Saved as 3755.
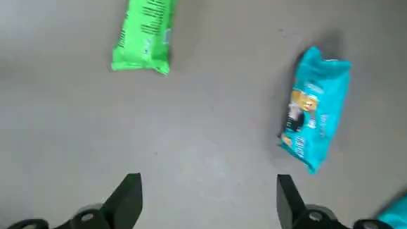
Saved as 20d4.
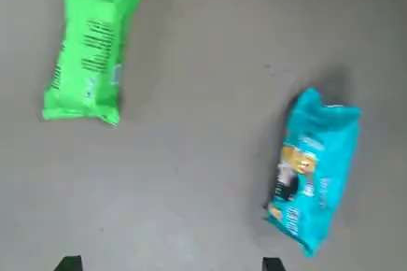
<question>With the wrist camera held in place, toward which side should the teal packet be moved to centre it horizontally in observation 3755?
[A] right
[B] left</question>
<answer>B</answer>
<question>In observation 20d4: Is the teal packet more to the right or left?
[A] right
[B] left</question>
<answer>A</answer>
